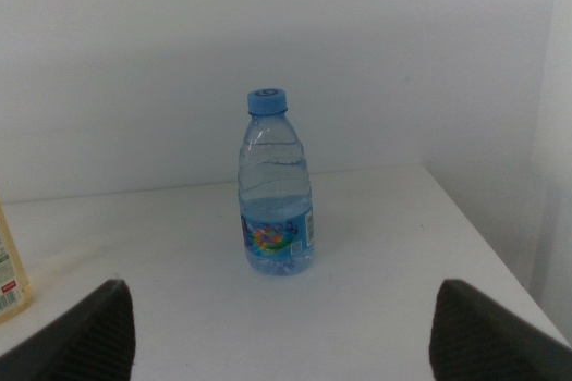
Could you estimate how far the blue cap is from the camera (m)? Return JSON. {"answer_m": 0.389}
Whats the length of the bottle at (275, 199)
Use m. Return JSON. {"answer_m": 0.164}
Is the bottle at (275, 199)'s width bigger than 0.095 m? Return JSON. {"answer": false}
